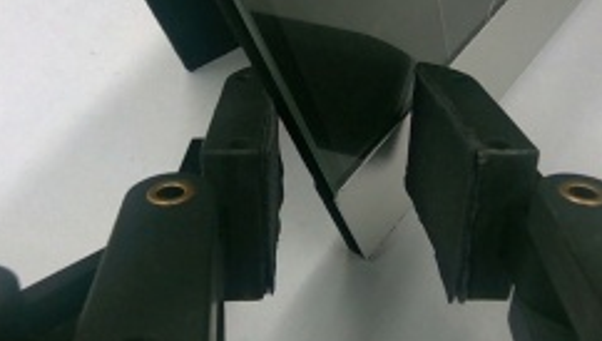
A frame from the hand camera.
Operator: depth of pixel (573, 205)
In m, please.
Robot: 0.069 metres
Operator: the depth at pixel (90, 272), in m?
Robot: 0.071 metres
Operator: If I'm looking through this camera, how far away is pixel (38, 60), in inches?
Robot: 6.9 inches
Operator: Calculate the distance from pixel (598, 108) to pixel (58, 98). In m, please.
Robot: 0.153 metres
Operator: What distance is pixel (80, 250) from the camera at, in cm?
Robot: 14.0 centimetres
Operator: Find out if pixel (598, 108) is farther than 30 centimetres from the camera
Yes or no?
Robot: No
